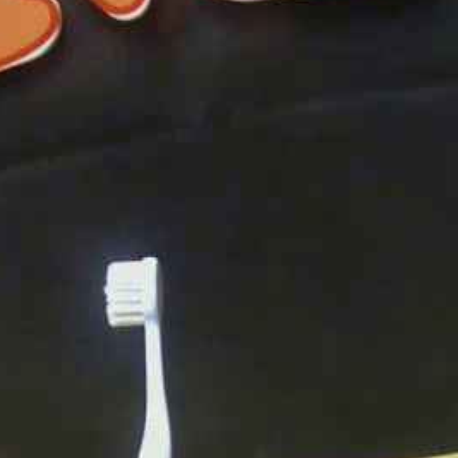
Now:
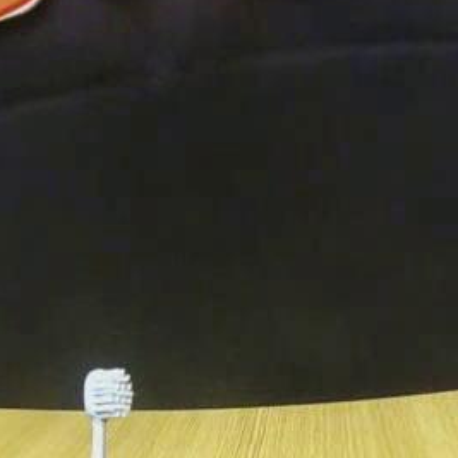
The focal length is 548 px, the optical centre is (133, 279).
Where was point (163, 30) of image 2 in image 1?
[190, 73]
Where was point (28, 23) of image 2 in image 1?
[41, 69]
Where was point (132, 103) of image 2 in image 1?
[160, 156]
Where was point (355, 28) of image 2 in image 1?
[400, 67]
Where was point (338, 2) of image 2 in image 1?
[380, 39]
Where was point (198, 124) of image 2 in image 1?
[232, 178]
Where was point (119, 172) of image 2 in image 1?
[147, 231]
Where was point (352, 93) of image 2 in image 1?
[398, 139]
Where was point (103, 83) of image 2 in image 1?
[127, 134]
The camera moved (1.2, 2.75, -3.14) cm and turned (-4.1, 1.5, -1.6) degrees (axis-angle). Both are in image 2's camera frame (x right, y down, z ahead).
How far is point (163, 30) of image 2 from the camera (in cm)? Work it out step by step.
Same point in image 1: (190, 73)
Lens distortion: too large to triangulate
Estimated depth ≈ 35.2 cm
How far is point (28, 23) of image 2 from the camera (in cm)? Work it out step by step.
Same point in image 1: (41, 69)
Lens distortion: too large to triangulate
Estimated depth ≈ 37.8 cm
